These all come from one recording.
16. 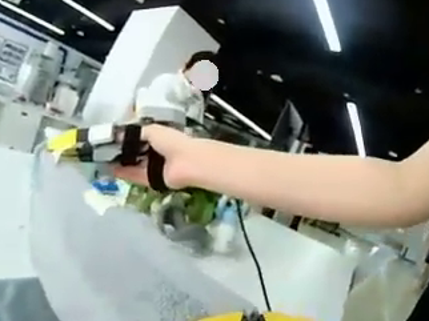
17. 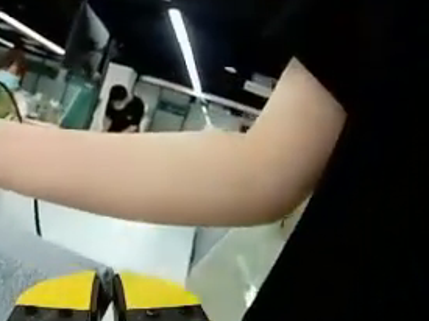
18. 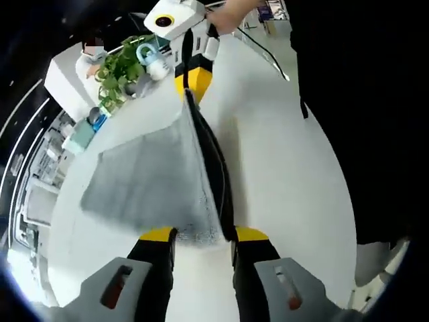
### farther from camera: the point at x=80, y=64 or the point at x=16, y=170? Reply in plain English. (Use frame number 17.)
The point at x=80, y=64, I'd say.

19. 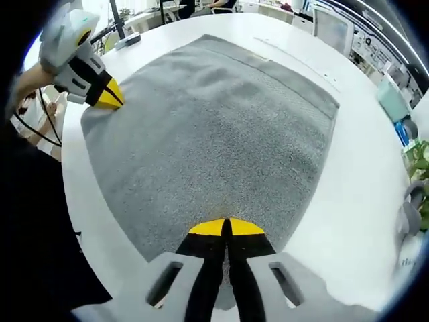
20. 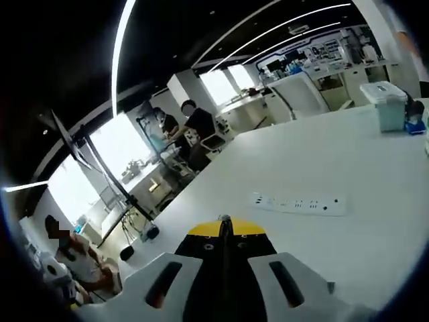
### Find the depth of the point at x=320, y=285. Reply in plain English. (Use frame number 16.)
Somewhere near 2.8ft.

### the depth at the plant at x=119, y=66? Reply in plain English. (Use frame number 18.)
The plant at x=119, y=66 sits about 1.4ft away.

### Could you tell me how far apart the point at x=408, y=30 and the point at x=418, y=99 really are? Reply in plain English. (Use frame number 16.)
Close to 4.3ft.

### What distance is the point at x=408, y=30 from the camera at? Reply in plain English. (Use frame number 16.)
Estimated at 6.9ft.

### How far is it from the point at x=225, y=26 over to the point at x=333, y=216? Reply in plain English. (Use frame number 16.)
That's roughly 12.7ft.

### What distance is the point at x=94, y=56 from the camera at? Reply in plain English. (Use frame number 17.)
It's about 5.9ft away.

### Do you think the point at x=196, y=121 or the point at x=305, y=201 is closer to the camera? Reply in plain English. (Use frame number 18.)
The point at x=305, y=201 is nearer.

